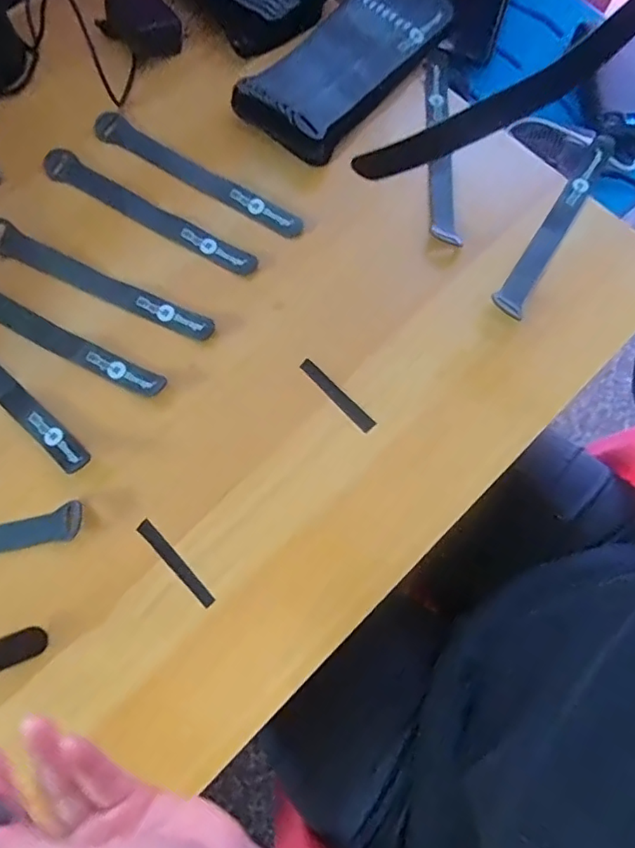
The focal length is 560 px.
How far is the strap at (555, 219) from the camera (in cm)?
43.9
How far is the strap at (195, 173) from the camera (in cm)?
45.9
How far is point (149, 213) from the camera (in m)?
0.445
